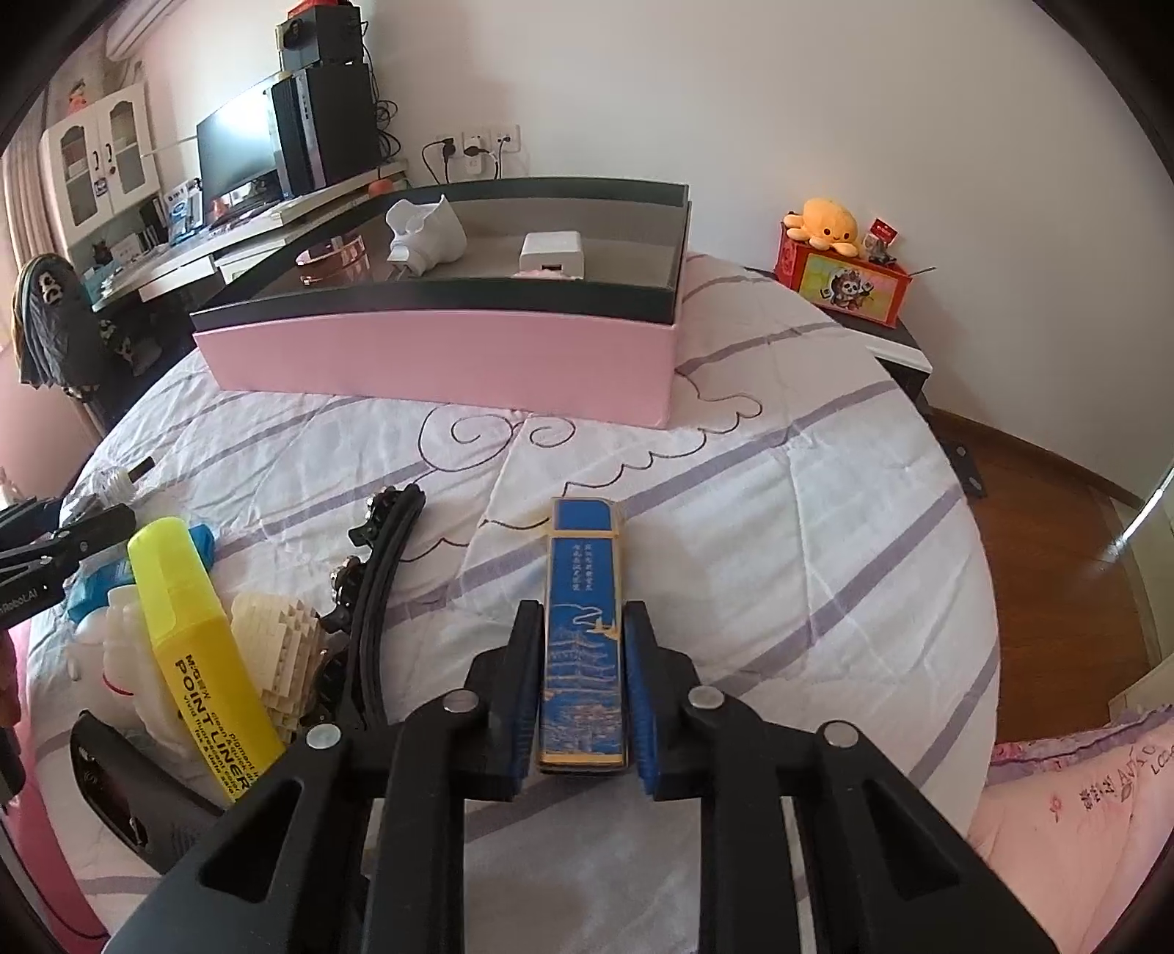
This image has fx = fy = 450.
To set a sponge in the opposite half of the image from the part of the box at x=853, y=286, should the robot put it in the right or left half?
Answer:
left
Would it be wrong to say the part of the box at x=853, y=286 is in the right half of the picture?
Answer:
no
